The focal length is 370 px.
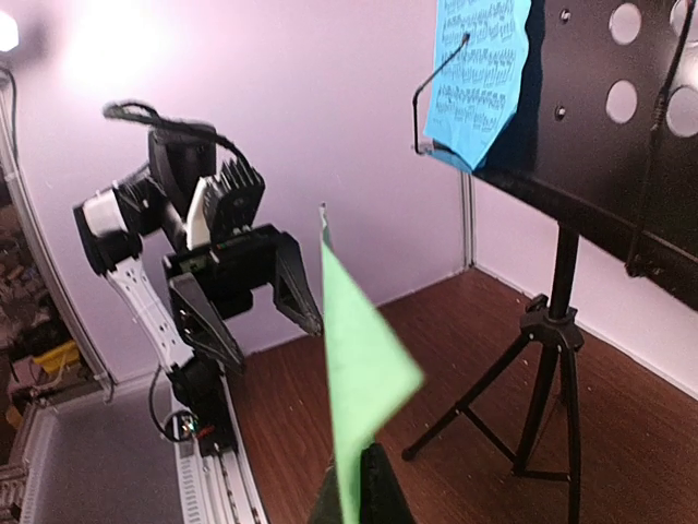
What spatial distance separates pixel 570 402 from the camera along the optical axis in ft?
0.965

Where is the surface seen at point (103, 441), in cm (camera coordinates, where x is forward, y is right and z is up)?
(56.7, -50.9, -36.8)

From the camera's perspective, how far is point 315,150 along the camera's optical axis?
757 millimetres

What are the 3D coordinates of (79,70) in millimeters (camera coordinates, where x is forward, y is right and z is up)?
(485, -504, 346)

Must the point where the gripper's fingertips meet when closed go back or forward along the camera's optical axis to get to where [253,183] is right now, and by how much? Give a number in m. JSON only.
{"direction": "forward", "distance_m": 0.133}

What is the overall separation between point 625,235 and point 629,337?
64.7 cm

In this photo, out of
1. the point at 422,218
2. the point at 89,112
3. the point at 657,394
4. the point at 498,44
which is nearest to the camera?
the point at 498,44

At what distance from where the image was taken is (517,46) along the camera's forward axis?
220 millimetres

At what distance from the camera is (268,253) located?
0.292 meters

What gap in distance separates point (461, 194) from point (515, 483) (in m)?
0.742

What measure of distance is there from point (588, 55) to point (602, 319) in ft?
2.226

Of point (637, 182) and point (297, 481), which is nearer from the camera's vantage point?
point (637, 182)

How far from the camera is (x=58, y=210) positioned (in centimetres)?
55.6

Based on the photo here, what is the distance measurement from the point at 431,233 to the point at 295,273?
29.09 inches

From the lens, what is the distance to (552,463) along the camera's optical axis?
440mm

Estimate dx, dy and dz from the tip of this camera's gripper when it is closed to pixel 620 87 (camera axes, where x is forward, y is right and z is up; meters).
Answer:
(0.047, 0.132, 0.141)

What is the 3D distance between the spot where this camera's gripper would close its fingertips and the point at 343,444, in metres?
0.012

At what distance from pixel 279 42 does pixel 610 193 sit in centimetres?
68.2

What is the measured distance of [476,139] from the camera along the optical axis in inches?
11.39

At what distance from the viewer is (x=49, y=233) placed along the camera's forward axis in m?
0.560

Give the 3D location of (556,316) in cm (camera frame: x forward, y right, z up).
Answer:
(30.6, 18.7, -5.2)

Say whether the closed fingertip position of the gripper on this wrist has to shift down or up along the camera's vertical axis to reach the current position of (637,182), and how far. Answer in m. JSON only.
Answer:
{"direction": "up", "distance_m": 0.091}

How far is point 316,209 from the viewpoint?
2.649 feet

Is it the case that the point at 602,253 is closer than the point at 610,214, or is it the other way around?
the point at 610,214

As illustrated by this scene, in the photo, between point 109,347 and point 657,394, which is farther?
point 109,347

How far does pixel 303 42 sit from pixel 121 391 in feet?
2.833

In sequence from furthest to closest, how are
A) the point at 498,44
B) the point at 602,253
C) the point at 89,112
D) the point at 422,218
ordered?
the point at 422,218
the point at 602,253
the point at 89,112
the point at 498,44
